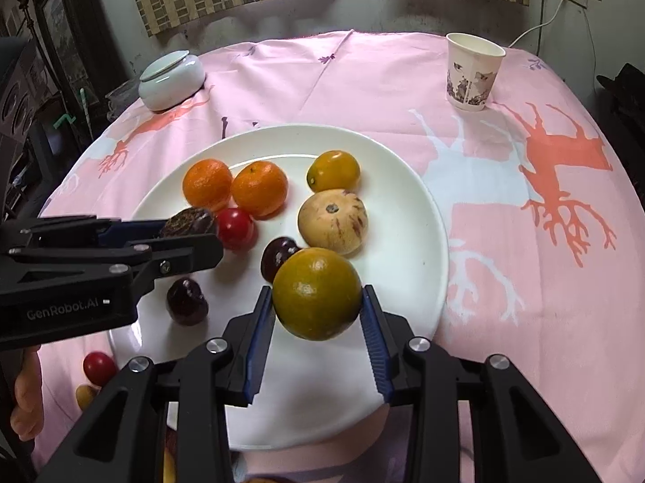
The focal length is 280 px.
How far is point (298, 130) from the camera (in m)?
0.243
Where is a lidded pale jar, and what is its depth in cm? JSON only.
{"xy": [171, 79], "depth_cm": 39.0}
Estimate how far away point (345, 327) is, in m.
0.109
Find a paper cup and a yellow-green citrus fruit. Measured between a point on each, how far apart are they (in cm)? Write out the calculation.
Paper cup: at (472, 71), depth ≈ 23.2 cm
Yellow-green citrus fruit: at (318, 296), depth ≈ 10.3 cm
Offset in the image plane ≈ 25.8 cm
Depth offset = 23.2 - 10.3 = 12.9 cm
Distance = √(offset in the image plane² + depth offset²) = √(25.8² + 12.9²) = 28.8 cm
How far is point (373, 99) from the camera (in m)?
0.314
